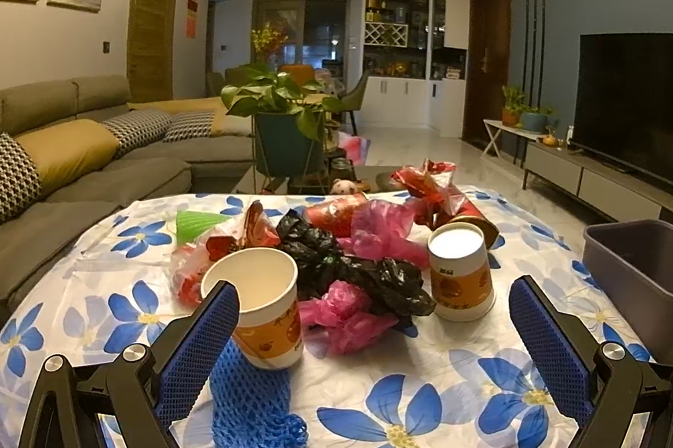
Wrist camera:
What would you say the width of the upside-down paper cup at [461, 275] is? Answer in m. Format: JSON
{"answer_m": 0.057}

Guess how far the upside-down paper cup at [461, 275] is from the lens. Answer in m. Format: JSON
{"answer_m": 0.292}

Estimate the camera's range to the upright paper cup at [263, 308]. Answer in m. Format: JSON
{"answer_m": 0.200}

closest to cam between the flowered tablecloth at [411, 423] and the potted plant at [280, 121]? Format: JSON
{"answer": "flowered tablecloth"}

